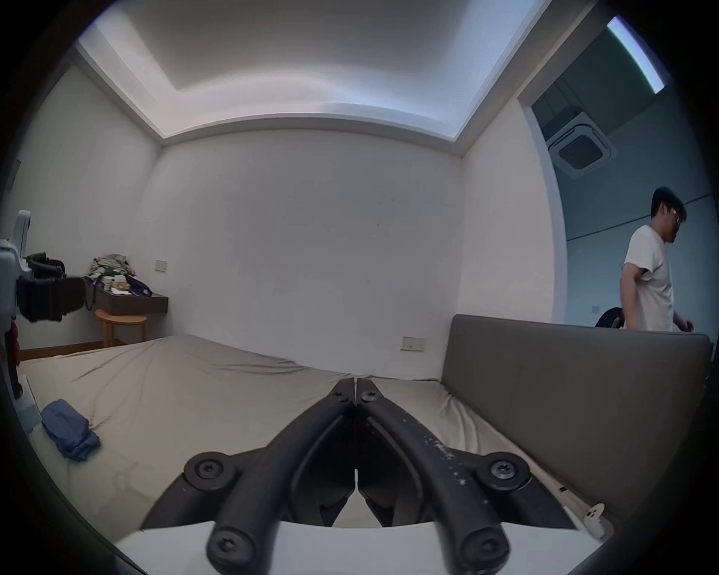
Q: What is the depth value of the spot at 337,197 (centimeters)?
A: 144.8 cm
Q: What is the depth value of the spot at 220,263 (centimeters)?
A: 137.0 cm
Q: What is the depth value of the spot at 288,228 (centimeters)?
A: 141.5 cm
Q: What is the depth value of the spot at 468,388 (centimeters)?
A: 99.6 cm
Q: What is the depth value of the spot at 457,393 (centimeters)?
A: 108.8 cm
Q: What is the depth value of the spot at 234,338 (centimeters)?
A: 134.1 cm
